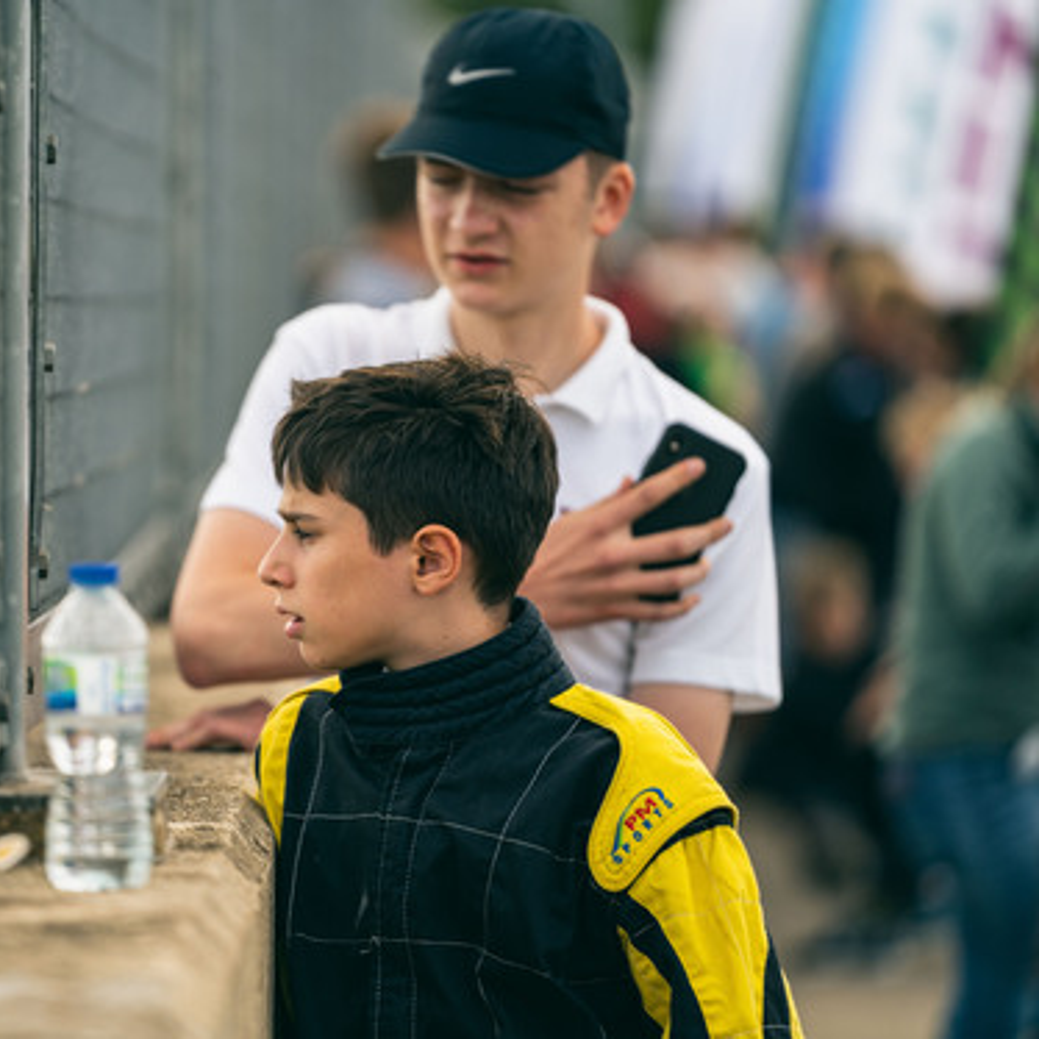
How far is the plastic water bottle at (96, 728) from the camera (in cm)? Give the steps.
Endpoints: (94, 563), (101, 891)
Physical size: about 37.2 cm
Size in pixels = sqrt((101 - 94)^2 + (891 - 563)^2) = 328 px
Focal length: about 4700 px
Distance = focal length * physical size / size in pixels = 4700 * 37.2 / 328 = 533.0 cm
